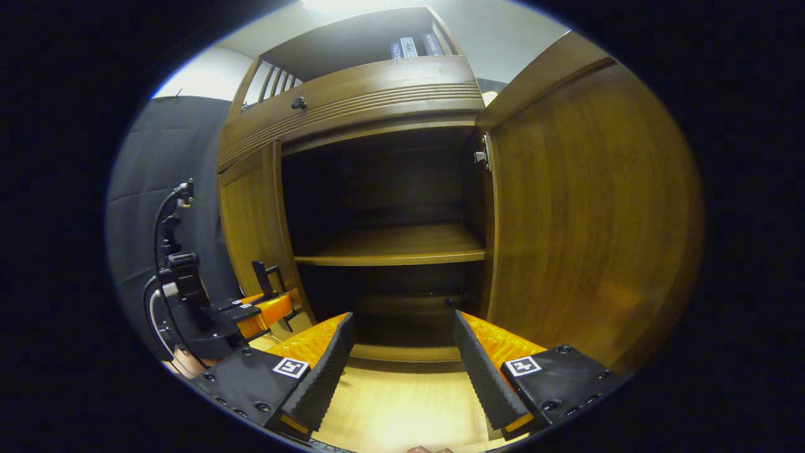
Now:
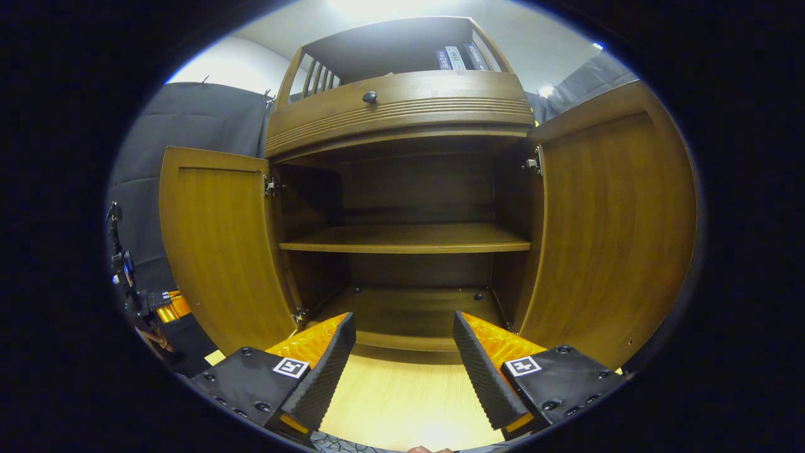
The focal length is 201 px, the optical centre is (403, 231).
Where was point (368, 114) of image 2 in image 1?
[299, 120]
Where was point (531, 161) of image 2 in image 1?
[479, 154]
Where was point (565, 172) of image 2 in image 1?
[515, 163]
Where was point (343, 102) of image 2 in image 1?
[280, 111]
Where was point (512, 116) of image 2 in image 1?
[459, 102]
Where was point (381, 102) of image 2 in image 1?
[316, 105]
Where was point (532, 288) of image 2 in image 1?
[489, 301]
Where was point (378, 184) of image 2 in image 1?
[340, 186]
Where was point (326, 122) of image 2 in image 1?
[265, 132]
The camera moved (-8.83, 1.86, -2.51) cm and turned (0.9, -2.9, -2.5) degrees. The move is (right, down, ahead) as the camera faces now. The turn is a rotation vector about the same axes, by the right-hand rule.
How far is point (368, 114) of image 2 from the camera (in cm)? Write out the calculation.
In image 1: (299, 120)
Lens distortion: too large to triangulate
Depth by eye: about 29.5 cm
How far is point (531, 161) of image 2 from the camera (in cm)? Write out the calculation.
In image 1: (479, 154)
Lens distortion: too large to triangulate
Depth by eye: about 26.7 cm
